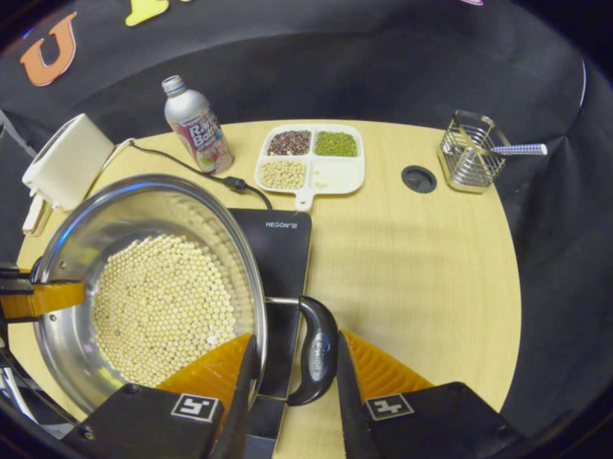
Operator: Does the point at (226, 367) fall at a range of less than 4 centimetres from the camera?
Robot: Nope
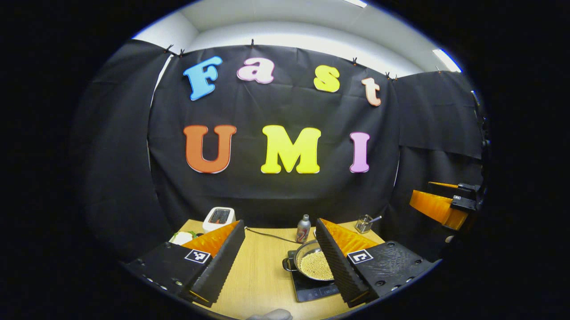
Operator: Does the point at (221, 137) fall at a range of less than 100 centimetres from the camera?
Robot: Yep
